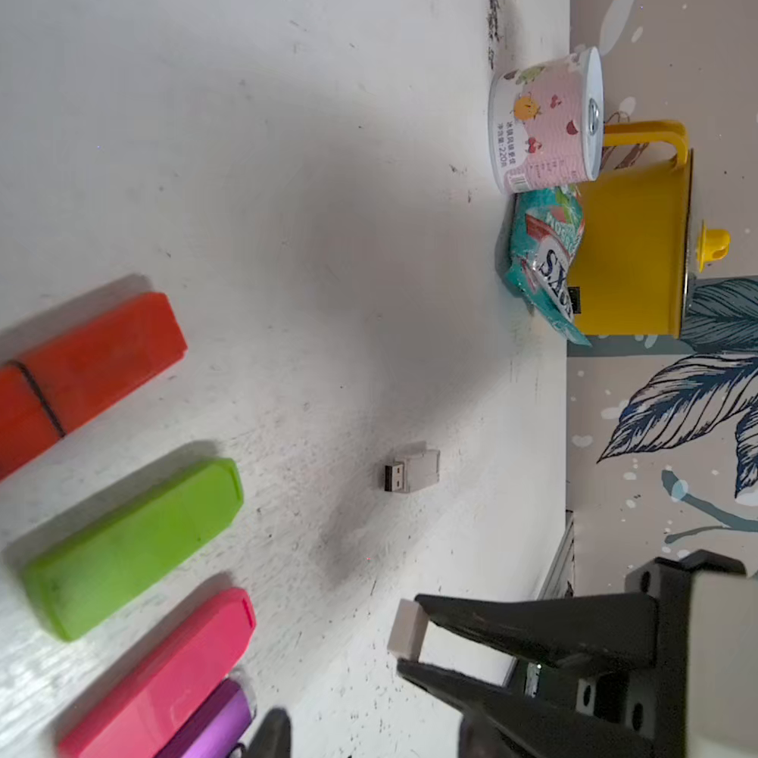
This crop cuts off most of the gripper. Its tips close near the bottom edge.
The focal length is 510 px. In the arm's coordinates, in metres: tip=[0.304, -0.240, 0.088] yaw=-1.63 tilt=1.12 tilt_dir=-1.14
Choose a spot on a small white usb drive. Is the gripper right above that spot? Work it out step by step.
Small white usb drive: pixel (411, 469)
Where the gripper would land: (125, 647)
Gap right in the picture ≈ 0.146 m
Gap up in the picture ≈ 0.032 m
Picture right, in the arm's axes = (cos(yaw), sin(yaw)) = (cos(-1.63), sin(-1.63)) = (-0.059, -0.998)
Picture up, in the arm's axes = (-sin(yaw), cos(yaw)) = (0.998, -0.059)
Move = gap right · picture right + gap up · picture up = 0.146 · (-0.059, -0.998) + 0.032 · (0.998, -0.059) = (0.023, -0.148) m
Target = tip + move = (0.304, -0.240) + (0.023, -0.148) = (0.327, -0.388) m
Distance to move = √(0.023² + (-0.148)²) = 0.150 m
Lined up (within 0.02 m)? 0.150 ≥ 0.02, so no
